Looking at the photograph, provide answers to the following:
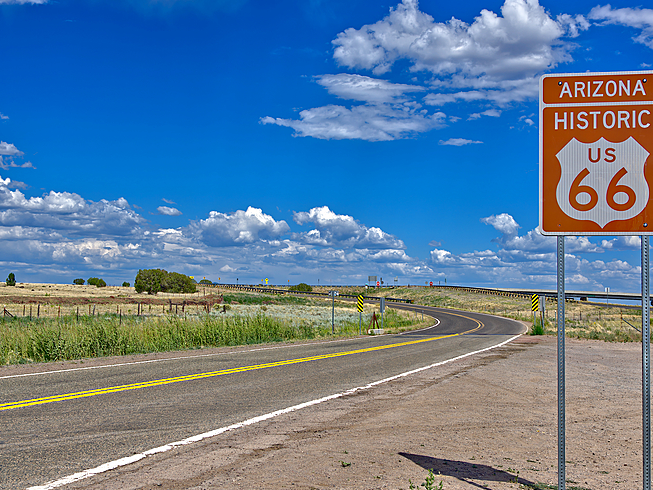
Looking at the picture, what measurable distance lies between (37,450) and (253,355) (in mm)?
12885

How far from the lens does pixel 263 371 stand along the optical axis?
15.9m

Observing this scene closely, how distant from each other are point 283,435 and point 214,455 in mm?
1448

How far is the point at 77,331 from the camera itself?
20.8m

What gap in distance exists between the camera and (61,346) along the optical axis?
1860 cm

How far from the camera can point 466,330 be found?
4343 centimetres

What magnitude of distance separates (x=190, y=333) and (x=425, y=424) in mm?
16065

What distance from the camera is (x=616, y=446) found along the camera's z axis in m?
8.36

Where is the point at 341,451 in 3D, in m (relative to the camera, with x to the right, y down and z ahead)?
(0.18, 2.44, 7.56)

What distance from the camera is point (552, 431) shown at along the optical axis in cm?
933

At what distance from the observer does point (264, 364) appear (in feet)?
57.5

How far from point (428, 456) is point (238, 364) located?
1058cm

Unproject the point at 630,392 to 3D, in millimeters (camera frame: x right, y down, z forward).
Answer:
(6581, 3200, 13813)

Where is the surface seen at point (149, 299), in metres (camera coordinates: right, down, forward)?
(-21.90, 6.80, 80.09)

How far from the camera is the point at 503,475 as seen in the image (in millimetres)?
6644

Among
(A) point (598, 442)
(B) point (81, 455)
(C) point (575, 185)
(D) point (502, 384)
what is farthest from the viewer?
(D) point (502, 384)

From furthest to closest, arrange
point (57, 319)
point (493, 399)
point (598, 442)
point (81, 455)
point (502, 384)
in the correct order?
point (57, 319)
point (502, 384)
point (493, 399)
point (598, 442)
point (81, 455)

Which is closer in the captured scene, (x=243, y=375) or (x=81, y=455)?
(x=81, y=455)

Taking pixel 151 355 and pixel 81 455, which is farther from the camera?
pixel 151 355

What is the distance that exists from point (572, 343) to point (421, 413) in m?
22.5

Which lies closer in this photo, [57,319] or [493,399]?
[493,399]

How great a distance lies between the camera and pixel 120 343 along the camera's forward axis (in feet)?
67.7

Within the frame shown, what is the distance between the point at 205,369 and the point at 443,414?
741cm
